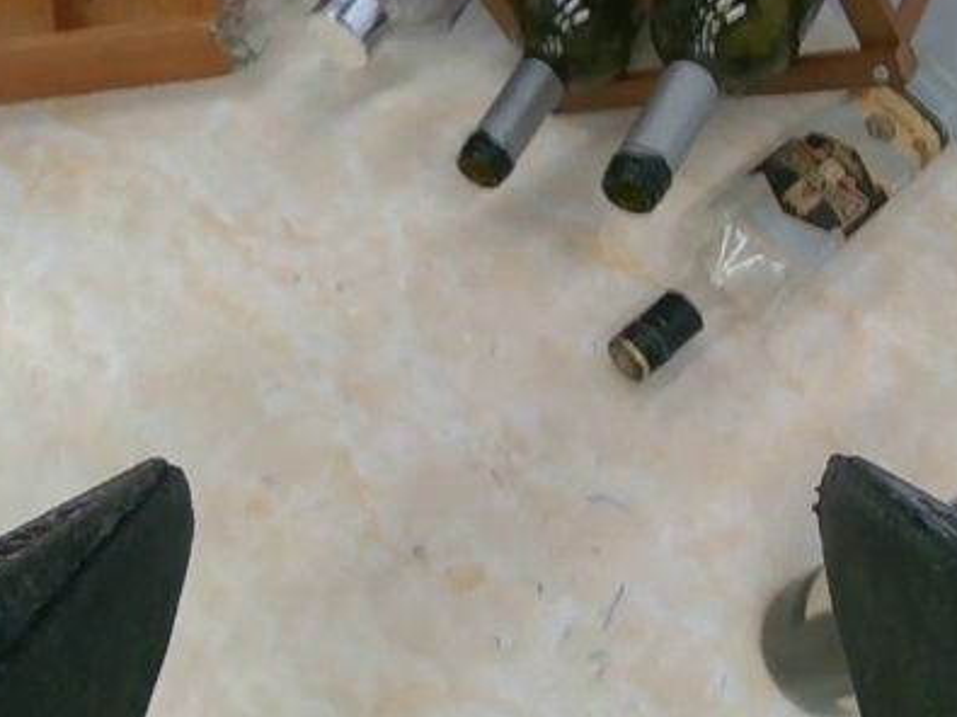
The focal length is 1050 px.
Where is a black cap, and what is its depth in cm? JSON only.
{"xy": [665, 328], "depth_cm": 55.3}
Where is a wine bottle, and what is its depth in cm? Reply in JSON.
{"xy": [580, 3], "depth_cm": 55.7}
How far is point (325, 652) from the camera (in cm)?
50.9
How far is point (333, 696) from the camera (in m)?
0.502
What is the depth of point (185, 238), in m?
0.583
